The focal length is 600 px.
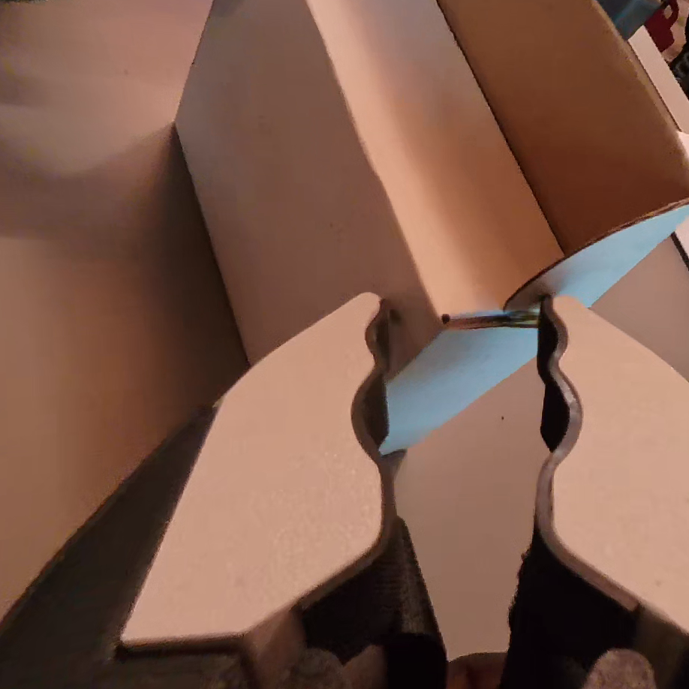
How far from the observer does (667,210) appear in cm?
11.3

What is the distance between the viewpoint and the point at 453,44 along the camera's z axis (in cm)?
17.7

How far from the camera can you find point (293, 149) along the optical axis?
17.7 cm

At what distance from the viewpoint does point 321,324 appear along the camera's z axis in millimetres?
117

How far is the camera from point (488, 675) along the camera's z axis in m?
0.203

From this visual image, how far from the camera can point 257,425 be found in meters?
0.095

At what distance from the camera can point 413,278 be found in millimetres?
135

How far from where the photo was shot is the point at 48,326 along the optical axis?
208mm
